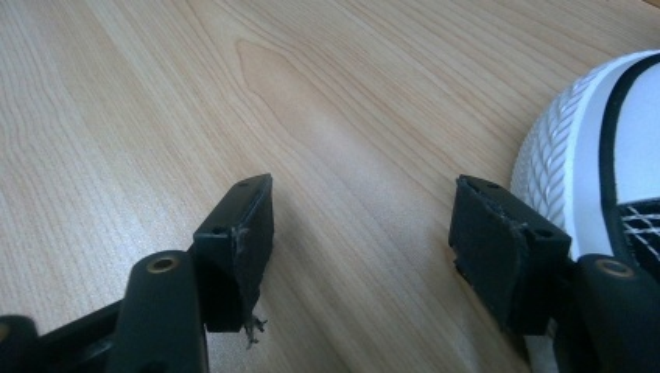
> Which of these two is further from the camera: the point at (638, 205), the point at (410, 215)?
Looks like the point at (410, 215).
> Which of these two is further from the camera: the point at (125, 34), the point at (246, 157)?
Looks like the point at (125, 34).
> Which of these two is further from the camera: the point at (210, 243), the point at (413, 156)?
Looks like the point at (413, 156).
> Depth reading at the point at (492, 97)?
Depth: 14.0 cm.
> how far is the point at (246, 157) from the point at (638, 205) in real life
Best guess: 11.2 cm.
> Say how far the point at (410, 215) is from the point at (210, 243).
I get 6.9 cm.
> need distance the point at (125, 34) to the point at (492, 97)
Around 17.0 cm.
